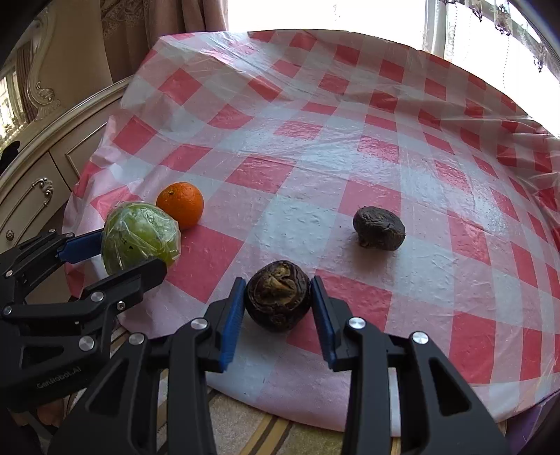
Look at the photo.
Pixel (x=335, y=160) sits 227 mm from the camera.
The range from the camera to pixel (x=288, y=132) is 275 mm.
From the look of it, pixel (x=210, y=96) is 298 mm from the camera.
The vector from pixel (x=288, y=132) to pixel (x=263, y=342) has a length of 256 mm.
Comparing how far pixel (x=415, y=206) and pixel (x=263, y=342) are from the camera, the farther is pixel (x=415, y=206).
The scene depth at pixel (x=405, y=252) is 149 mm.
Pixel (x=392, y=61) has a depth from the camera of 339 mm.
